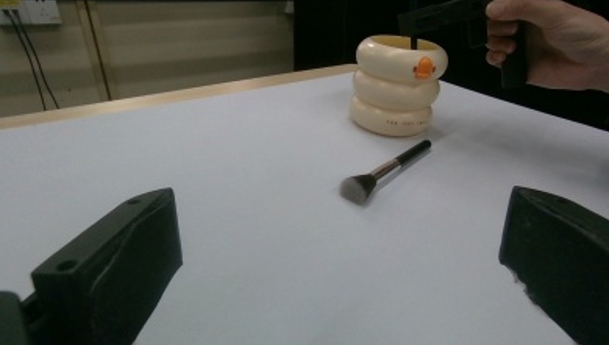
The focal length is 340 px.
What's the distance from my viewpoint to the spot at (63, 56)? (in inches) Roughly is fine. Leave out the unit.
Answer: 48
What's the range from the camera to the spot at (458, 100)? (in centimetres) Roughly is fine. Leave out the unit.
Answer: 53
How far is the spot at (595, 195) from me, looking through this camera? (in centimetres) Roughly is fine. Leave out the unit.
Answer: 32
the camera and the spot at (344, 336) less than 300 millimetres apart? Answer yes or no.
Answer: yes
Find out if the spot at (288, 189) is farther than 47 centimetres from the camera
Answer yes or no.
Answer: no
